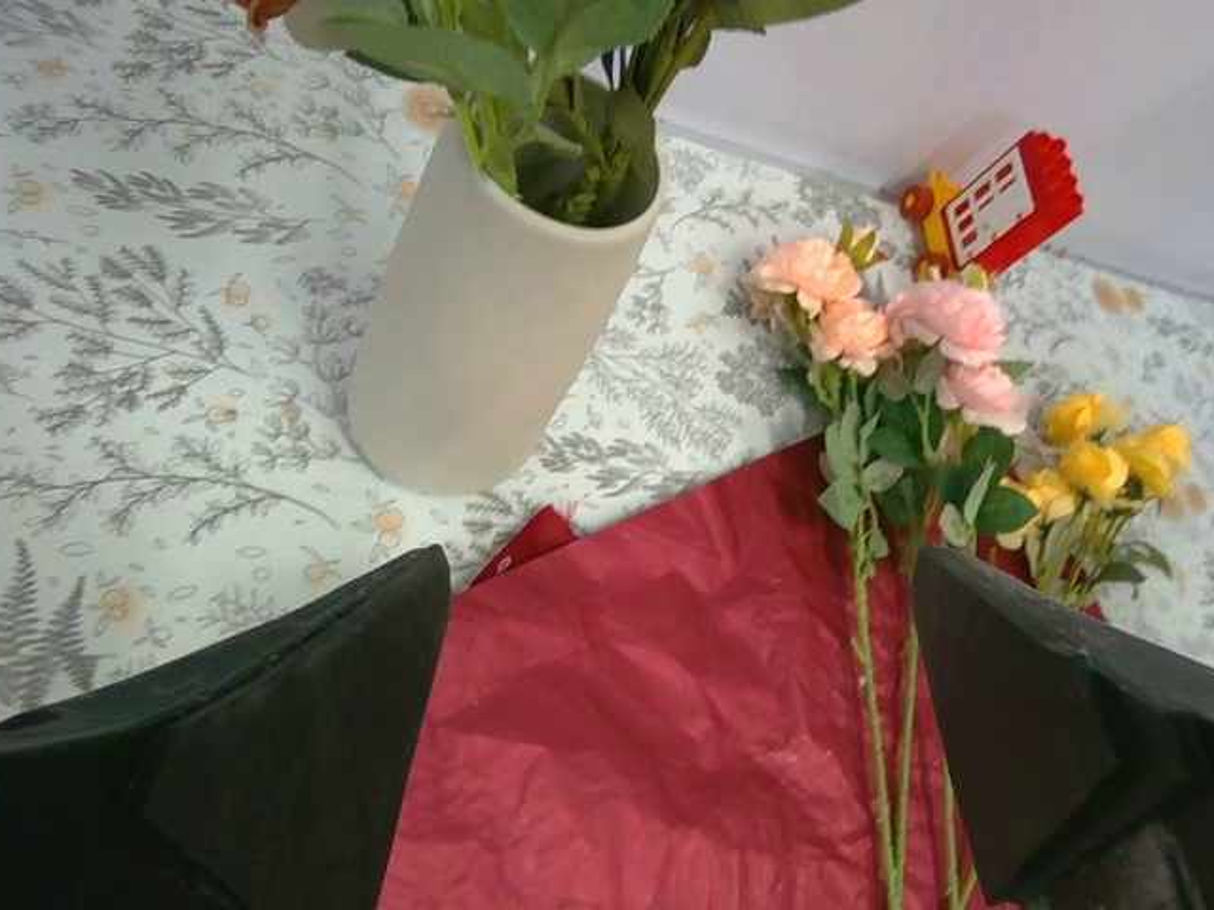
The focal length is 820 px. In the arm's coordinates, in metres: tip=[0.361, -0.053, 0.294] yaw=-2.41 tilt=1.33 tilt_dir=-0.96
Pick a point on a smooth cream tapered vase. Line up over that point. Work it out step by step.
Smooth cream tapered vase: at (475, 323)
Spot straight below the gripper: (432, 732)
Error right in the image ≈ -0.026 m (measured in the arm's xy plane; from this camera angle, the point appears right of the landing spot)
Error up in the image ≈ 0.118 m
Image right, in the arm's axes = (cos(yaw), sin(yaw)) = (cos(-2.41), sin(-2.41)) = (-0.744, -0.668)
Image up, in the arm's axes = (-sin(yaw), cos(yaw)) = (0.668, -0.744)
Move = error right × image right + error up × image up = -0.026 × (-0.744, -0.668) + 0.118 × (0.668, -0.744) = (0.098, -0.070) m
New position = tip + move = (0.361, -0.053) + (0.098, -0.070) = (0.459, -0.123) m
Distance to move = √(0.098² + (-0.070)²) = 0.120 m
Lined up before moving (within 0.02 m)? 0.120 ≥ 0.02, so no
